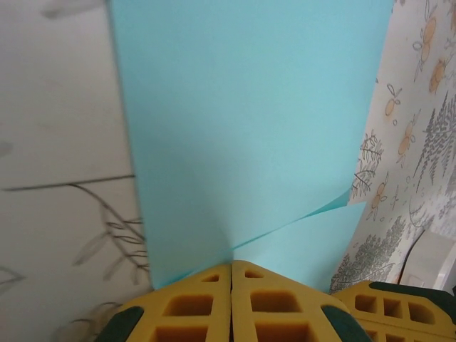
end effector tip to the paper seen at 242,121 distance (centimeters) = 5.1
